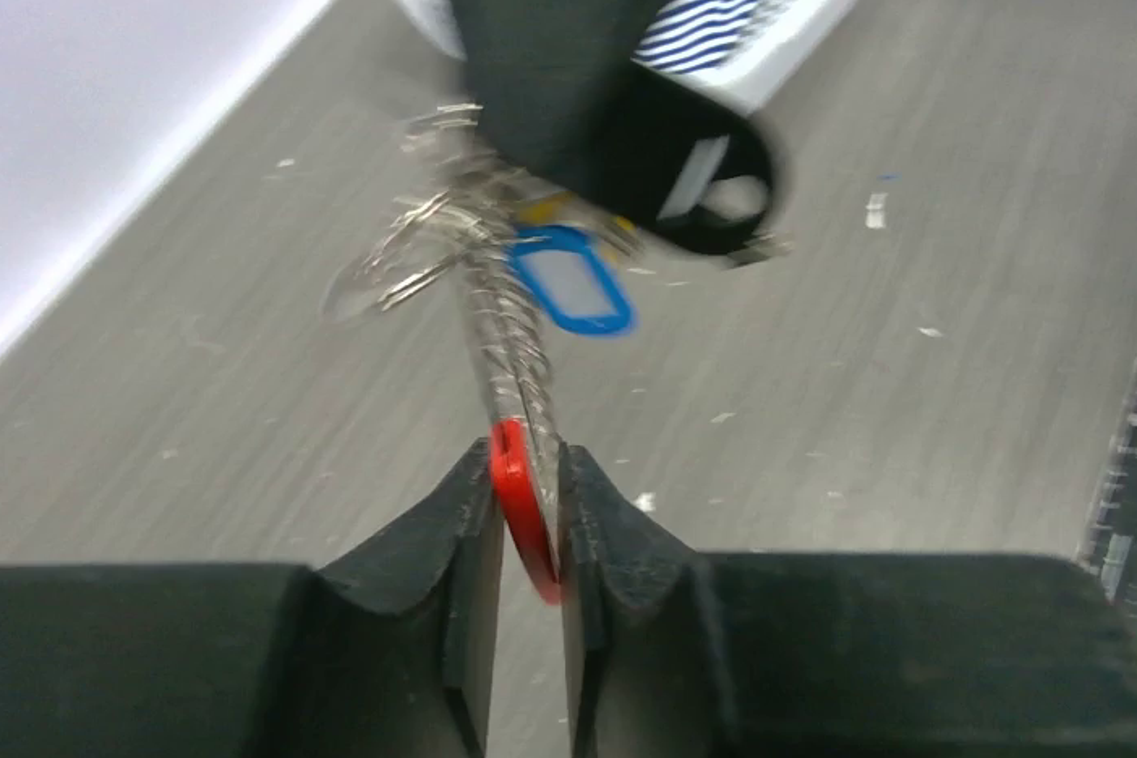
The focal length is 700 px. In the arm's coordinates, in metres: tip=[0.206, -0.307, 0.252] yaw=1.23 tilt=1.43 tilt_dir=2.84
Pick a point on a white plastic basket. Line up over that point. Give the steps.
White plastic basket: at (760, 65)
Where the gripper would land: (647, 657)
Error right in the image ≈ 0.098 m
Error up in the image ≈ 0.283 m
Image right, in the arm's axes = (cos(yaw), sin(yaw)) = (cos(1.23), sin(1.23)) = (0.334, 0.942)
Image up, in the arm's axes = (-sin(yaw), cos(yaw)) = (-0.942, 0.334)
Move = error right × image right + error up × image up = 0.098 × (0.334, 0.942) + 0.283 × (-0.942, 0.334) = (-0.234, 0.187) m
Target = tip + move = (0.206, -0.307) + (-0.234, 0.187) = (-0.028, -0.120) m
Distance to move = √((-0.234)² + 0.187²) = 0.300 m
Lined up before the move (within 0.02 m)? 0.300 ≥ 0.02, so no
